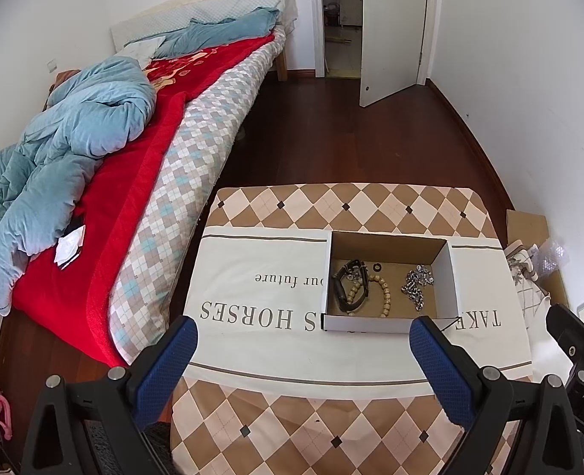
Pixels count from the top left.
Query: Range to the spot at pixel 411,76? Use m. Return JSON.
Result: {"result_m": 1.637}
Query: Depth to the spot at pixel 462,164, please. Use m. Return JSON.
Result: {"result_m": 1.157}
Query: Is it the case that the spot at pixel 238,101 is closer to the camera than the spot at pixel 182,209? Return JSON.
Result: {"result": false}
